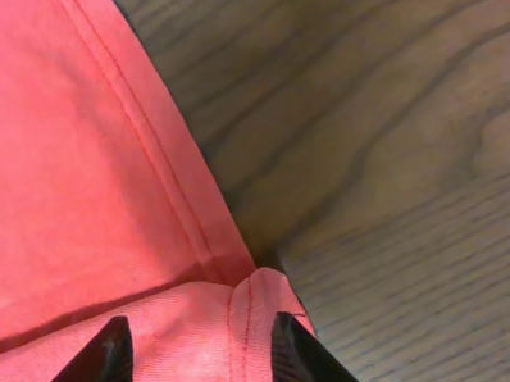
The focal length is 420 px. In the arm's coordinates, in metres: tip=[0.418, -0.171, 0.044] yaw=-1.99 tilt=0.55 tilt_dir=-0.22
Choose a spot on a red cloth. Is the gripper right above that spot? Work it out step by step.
Red cloth: pixel (10, 212)
Going straight down, the gripper lands at: (215, 314)
Gap right in the picture ≈ -0.079 m
Gap up in the picture ≈ 0.035 m
Picture right, in the arm's axes = (cos(yaw), sin(yaw)) = (cos(-1.99), sin(-1.99)) = (-0.407, -0.913)
Picture up, in the arm's axes = (-sin(yaw), cos(yaw)) = (0.913, -0.407)
Move = gap right * picture right + gap up * picture up = -0.079 * (-0.407, -0.913) + 0.035 * (0.913, -0.407) = (0.064, 0.058) m
Target = tip + move = (0.418, -0.171) + (0.064, 0.058) = (0.482, -0.113) m
Distance to move = sqrt(0.064^2 + 0.058^2) = 0.086 m
Lined up (within 0.02 m)? 0.086 >= 0.02, so no
